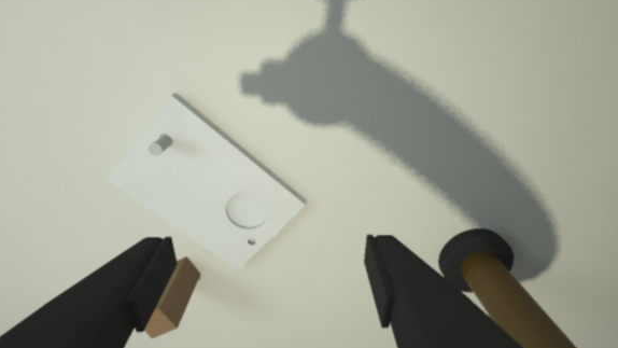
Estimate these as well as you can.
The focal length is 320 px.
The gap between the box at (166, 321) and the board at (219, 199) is 4 cm.
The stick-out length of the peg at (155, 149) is 3 cm.
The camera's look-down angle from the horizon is 67 deg.
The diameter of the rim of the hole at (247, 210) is 5 cm.
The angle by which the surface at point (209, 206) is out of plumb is 90 deg.
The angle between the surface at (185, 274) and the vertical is 0 deg.
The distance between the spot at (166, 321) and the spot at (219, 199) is 14 cm.
